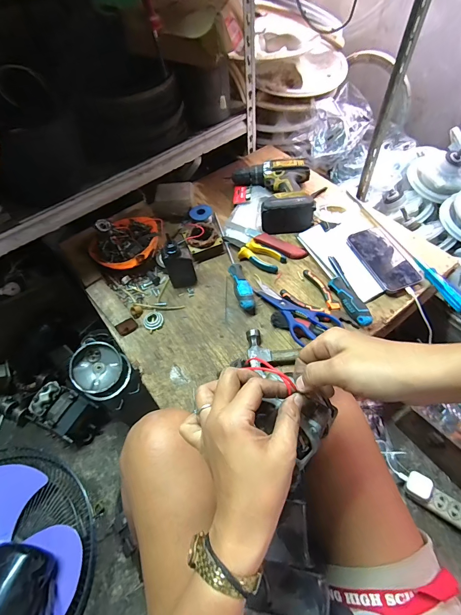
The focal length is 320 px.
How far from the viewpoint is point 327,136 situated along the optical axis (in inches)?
38.08

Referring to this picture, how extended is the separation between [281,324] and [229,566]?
1.333ft

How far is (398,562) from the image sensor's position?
382 mm

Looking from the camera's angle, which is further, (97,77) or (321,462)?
(97,77)

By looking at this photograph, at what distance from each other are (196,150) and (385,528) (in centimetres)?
86.7

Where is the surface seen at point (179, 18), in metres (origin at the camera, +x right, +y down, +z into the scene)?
(-0.102, -0.574, 0.643)

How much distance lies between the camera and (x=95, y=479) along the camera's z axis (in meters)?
0.793

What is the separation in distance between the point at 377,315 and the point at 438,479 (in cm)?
44.0

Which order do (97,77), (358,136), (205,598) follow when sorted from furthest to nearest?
(358,136) > (97,77) > (205,598)

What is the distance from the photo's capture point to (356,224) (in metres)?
0.726

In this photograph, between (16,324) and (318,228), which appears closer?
(318,228)

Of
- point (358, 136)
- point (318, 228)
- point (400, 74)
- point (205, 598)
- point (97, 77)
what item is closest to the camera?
point (205, 598)

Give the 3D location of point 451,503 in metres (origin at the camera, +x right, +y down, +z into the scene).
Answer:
(0.463, 0.412, 0.679)

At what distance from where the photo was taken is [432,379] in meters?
0.223

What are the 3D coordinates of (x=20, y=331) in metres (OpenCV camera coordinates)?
(-0.540, 0.060, 0.829)

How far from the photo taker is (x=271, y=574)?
33.3cm

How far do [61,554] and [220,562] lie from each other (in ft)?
2.019

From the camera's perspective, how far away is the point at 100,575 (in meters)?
0.684

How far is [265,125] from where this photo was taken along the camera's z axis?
99.3cm

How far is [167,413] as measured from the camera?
42.9 centimetres

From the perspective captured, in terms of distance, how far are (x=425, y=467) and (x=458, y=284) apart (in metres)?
0.431

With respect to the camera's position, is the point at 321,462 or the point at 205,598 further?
the point at 321,462

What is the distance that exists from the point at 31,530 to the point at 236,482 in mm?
752
